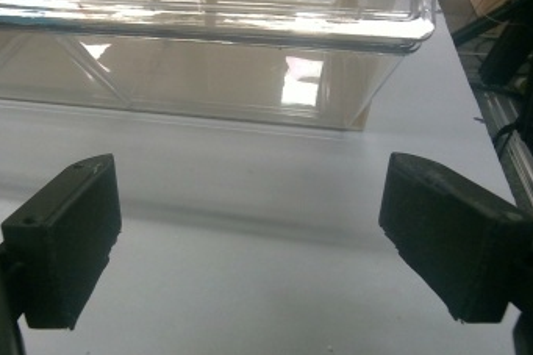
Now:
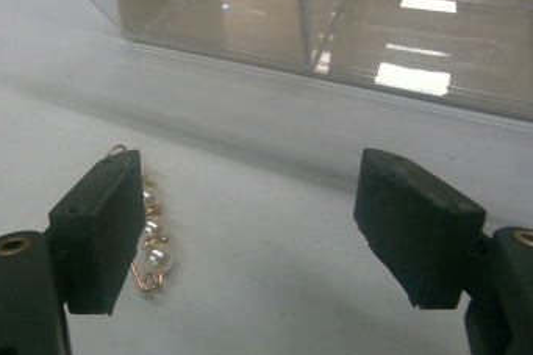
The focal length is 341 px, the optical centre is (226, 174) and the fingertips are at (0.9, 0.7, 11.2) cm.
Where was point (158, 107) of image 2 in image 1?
out of view
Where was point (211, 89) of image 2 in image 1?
[38, 137]
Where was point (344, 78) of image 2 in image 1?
[163, 109]
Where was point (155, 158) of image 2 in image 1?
out of view
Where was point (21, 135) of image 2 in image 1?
out of view
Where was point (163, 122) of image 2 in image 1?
out of view
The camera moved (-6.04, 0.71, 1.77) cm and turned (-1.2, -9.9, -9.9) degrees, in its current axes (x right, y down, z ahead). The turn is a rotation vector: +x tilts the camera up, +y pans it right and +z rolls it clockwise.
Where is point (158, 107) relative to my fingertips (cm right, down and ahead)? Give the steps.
In image 1: out of view, so can't triangulate
Estimated depth ≈ 19.2 cm
Right of the camera = (x - centre x) · depth / focal length = (158 - 226) · 19.2 / 341 = -3.8 cm
Down from the camera = (y - centre y) · depth / focal length = (107 - 174) · 19.2 / 341 = -3.8 cm
Offset = (right, down, depth) - fingertips = (-3.8, -3.8, 19.2) - (0.9, 0.7, 11.2) = (-4.7, -4.5, 8.0) cm
Between the fingers? no
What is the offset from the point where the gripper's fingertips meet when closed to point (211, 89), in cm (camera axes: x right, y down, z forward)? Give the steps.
In image 1: (38, 137)
Lens distortion: small
Corrected for the turn = (38, 137) rotated by (1.2, 9.9, 9.9) degrees = (117, 108)
Shift in x = 117 - 211 = -94 px
Pixels from centre = 117 - 226 = -109 px
Depth = (focal length · move right - pixels from centre · move ahead) / shift = (341 · (-6.04) - (-109) · 1.77) / (-94) = (-2059.64 - (-192.93)) / (-94) = -1866.71 / (-94) = 19.9 cm
Right of the camera = (x - centre x) · depth / focal length = (211 - 226) · 19.9 / 341 = -0.9 cm
Down from the camera = (y - centre y) · depth / focal length = (89 - 174) · 19.9 / 341 = -5.0 cm
Offset = (right, down, depth) - fingertips = (-0.9, -5.0, 19.9) - (0.9, 0.7, 11.2) = (-1.8, -5.7, 8.7) cm
Between the fingers? no
